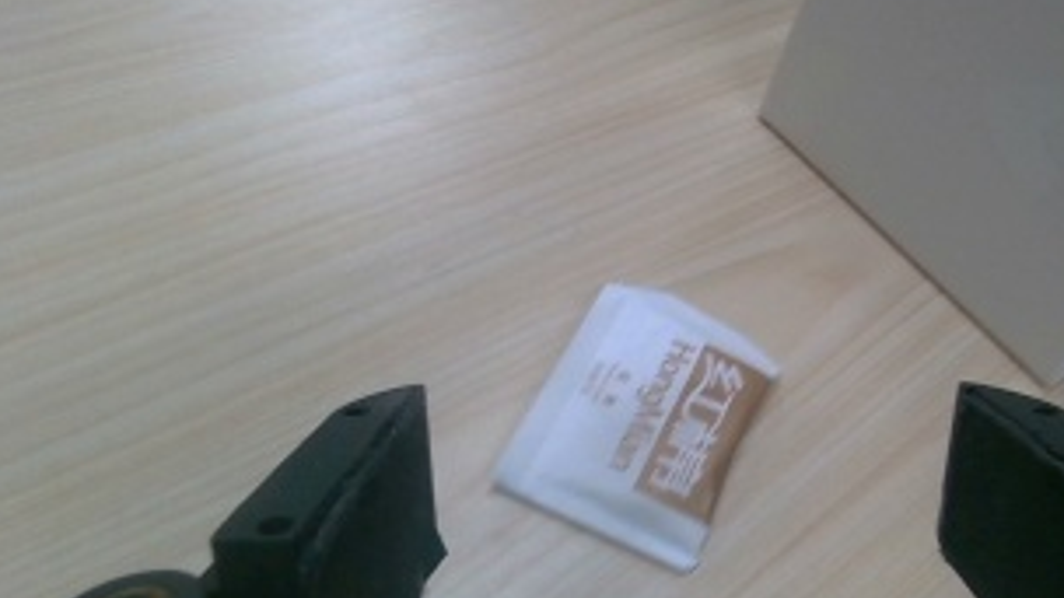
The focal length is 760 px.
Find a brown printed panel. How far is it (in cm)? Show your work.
Position in the image: (705, 435)
Endpoints: (669, 416), (736, 446)
Size in pixels = √((736 − 669)² + (446 − 416)²) = 73 px
Real size ≈ 1.8 cm
Distance from the camera = focal length × real size ÷ size in pixels = 760 × 1.8 ÷ 73 = 18.7 cm
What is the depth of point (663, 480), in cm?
17.5
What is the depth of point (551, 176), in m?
0.223
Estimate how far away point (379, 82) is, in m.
0.230
